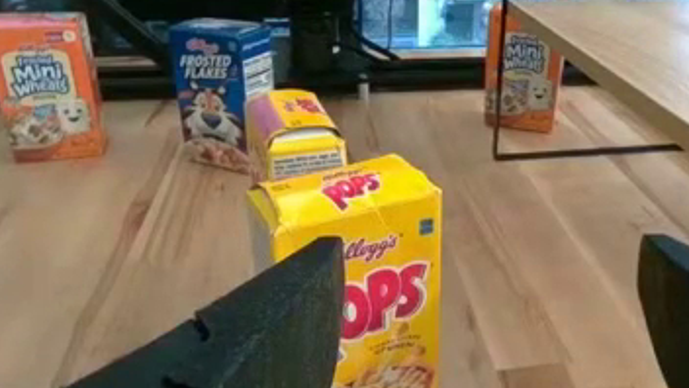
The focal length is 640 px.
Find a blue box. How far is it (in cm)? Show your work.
Position in the image: (220, 49)
Endpoints: (221, 20), (221, 165)
Size in the image = 165 - 20 = 145 px
True size ≈ 12.8 cm
Distance from the camera = focal length · true size / size in the image = 640 · 12.8 / 145 = 56.5 cm
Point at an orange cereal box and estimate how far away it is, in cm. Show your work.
Position in the image: (38, 44)
Endpoints: (32, 14), (55, 157)
Size in the image = √((55 - 32)² + (157 - 14)²) = 145 px
True size ≈ 12.6 cm
Distance from the camera = focal length · true size / size in the image = 640 · 12.6 / 145 = 55.6 cm
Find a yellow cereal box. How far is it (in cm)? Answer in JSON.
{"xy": [294, 134], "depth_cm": 31.1}
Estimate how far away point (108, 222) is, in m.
0.470
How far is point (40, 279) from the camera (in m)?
0.402
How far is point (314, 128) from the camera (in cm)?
31.6
